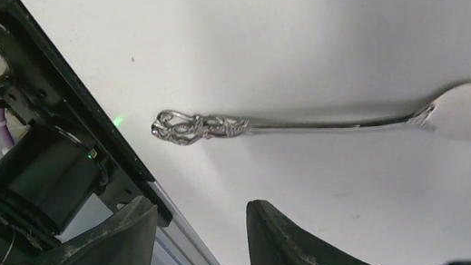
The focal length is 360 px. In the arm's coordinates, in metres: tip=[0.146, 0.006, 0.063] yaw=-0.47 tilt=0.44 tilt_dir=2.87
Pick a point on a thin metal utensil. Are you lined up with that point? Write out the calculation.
Thin metal utensil: at (465, 112)
Where the gripper would land: (242, 123)
Offset right in the image: about 0.078 m
Offset up in the image: about 0.042 m
Image right, in the arm's axes = (cos(yaw), sin(yaw)) = (cos(-0.47), sin(-0.47)) = (0.892, -0.453)
Image up, in the arm's axes = (-sin(yaw), cos(yaw)) = (0.453, 0.892)
Move = offset right * image right + offset up * image up = 0.078 * (0.892, -0.453) + 0.042 * (0.453, 0.892) = (0.089, 0.002) m
Target = tip + move = (0.146, 0.006) + (0.089, 0.002) = (0.235, 0.008) m
Length of the move = sqrt(0.089^2 + 0.002^2) = 0.089 m
Lined up (within 0.02 m)? 0.089 >= 0.02, so no
